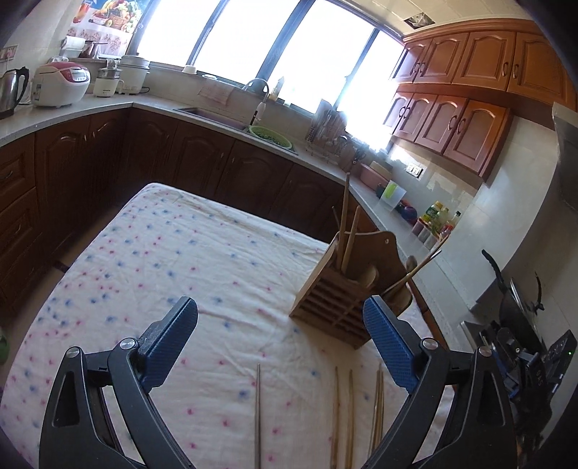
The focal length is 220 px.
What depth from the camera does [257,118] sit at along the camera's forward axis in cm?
142.3

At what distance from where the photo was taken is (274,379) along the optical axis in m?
0.243

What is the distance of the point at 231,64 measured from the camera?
56.71 inches

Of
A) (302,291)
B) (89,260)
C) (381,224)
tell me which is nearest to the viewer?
(89,260)

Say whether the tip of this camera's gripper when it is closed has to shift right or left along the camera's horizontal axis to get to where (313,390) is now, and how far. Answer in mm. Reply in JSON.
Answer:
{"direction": "right", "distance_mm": 48}

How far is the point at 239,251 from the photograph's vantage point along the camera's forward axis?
0.422 m

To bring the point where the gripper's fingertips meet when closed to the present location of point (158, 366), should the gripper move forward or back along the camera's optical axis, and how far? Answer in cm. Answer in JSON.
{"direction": "back", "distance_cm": 6.4}

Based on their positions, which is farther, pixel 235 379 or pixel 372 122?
pixel 372 122

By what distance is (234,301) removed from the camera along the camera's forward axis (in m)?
0.323

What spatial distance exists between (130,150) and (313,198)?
1.214 meters

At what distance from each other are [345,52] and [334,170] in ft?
3.869

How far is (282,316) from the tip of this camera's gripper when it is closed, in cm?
22.9

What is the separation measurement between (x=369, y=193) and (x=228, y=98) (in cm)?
124.0

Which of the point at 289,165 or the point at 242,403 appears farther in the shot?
the point at 289,165

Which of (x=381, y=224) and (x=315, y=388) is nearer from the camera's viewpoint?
(x=315, y=388)

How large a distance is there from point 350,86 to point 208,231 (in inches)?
74.55

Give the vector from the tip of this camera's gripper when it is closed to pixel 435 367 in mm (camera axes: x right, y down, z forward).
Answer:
(54, 10, -78)

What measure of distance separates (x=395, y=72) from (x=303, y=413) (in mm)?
2157

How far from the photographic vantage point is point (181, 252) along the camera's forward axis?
0.352 meters

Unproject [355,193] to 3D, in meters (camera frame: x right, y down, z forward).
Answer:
(0.433, -0.246, 1.184)

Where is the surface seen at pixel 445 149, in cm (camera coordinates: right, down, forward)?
(90.4, -47.3, 88.3)

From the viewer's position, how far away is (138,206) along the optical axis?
384 millimetres

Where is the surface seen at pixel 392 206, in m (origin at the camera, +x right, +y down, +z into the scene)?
(0.696, -0.188, 1.224)

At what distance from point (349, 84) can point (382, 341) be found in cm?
208.6

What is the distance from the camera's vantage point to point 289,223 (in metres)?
1.436

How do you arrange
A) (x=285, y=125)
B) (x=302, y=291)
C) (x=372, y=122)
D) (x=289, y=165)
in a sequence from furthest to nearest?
(x=372, y=122), (x=285, y=125), (x=289, y=165), (x=302, y=291)

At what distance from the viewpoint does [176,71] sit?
128.9 cm
